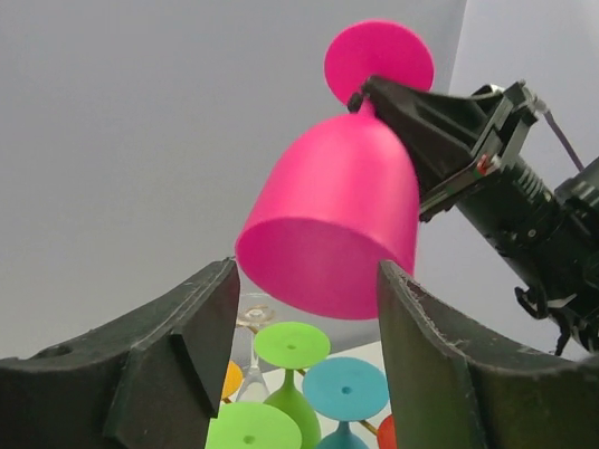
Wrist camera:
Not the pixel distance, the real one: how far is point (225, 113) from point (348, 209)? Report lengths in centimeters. around 65.1 centimeters
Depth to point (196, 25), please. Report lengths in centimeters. around 69.4 centimeters
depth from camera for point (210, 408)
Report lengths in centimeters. around 11.5 centimeters
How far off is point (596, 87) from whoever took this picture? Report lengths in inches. around 31.4 inches
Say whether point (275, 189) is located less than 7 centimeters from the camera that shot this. no
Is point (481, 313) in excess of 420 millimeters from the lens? yes
